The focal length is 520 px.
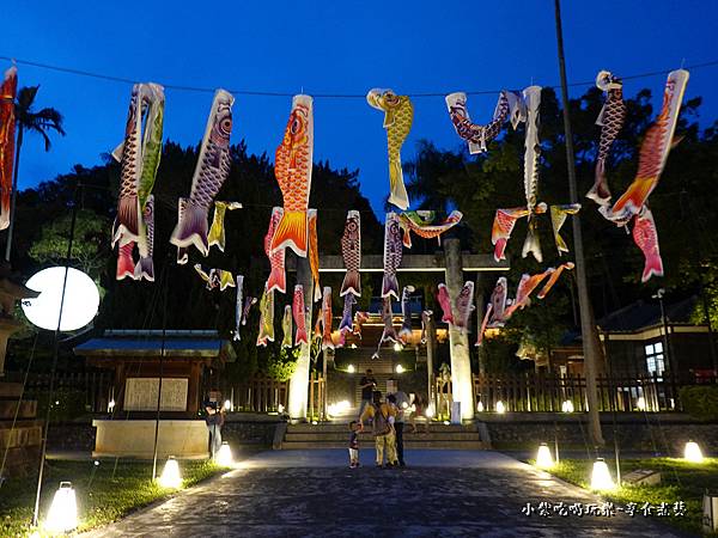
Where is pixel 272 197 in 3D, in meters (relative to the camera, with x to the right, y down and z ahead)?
(-4.19, -3.44, 25.20)

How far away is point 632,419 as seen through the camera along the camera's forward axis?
15.5 meters

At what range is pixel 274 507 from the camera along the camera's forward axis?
22.9ft

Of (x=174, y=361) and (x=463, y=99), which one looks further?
(x=174, y=361)

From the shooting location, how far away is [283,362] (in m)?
20.6

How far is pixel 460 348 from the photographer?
17.7 m

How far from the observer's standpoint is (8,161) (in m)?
8.57

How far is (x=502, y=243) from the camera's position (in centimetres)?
1378

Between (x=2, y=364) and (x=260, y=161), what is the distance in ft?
62.6

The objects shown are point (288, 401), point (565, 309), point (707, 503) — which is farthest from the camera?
point (565, 309)

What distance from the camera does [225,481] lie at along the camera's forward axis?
9375mm

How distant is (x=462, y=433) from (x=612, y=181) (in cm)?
957

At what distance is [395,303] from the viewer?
3600cm

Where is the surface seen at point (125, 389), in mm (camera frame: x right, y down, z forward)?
(-6578, 3381, 14656)

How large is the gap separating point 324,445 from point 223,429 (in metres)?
3.32

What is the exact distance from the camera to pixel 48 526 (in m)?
5.55

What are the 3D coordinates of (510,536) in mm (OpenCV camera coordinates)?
(1590, 2810, 5477)

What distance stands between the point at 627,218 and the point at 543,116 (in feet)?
43.5

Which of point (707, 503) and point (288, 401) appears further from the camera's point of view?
point (288, 401)

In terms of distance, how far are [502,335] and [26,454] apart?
83.0 ft

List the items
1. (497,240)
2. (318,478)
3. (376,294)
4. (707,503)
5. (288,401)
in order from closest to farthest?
(707,503) < (318,478) < (497,240) < (288,401) < (376,294)

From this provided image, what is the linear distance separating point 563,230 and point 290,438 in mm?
13110

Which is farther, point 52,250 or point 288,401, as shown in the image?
point 52,250
